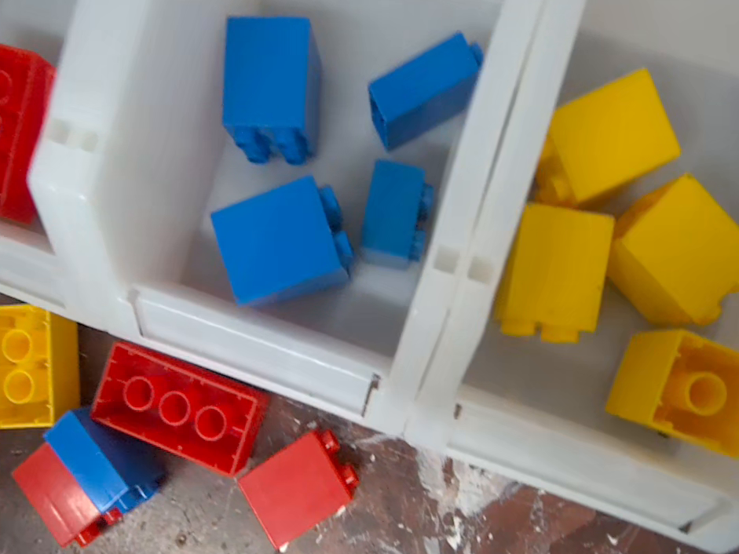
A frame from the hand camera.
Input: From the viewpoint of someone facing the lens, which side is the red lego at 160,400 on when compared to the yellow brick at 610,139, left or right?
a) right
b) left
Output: a)
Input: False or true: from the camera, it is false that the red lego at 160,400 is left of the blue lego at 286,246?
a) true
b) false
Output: b)
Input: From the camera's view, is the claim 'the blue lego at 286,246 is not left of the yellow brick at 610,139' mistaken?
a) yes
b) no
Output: a)
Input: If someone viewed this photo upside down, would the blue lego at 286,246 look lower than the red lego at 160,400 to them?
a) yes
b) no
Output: a)
